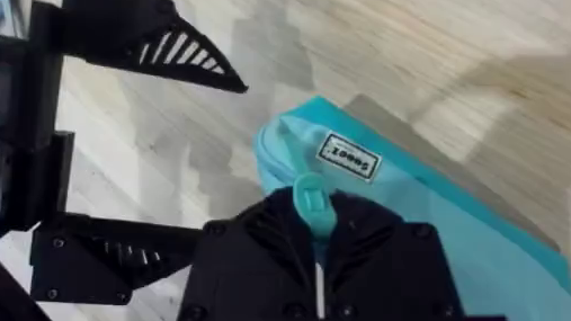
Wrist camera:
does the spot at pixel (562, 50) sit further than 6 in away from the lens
Yes
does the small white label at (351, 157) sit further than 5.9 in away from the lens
Yes
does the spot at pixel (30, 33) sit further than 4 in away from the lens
Yes
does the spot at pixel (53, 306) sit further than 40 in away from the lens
No
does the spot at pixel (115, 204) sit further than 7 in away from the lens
Yes
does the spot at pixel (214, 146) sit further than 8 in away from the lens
Yes
